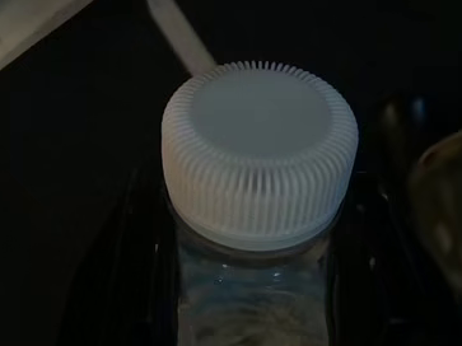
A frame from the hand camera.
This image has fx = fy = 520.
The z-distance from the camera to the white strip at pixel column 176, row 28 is 23.3 inches.
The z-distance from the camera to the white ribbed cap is 2.9 inches.
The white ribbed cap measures 1.1 inches across.
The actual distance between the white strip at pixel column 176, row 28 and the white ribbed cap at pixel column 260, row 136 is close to 20.8 inches.
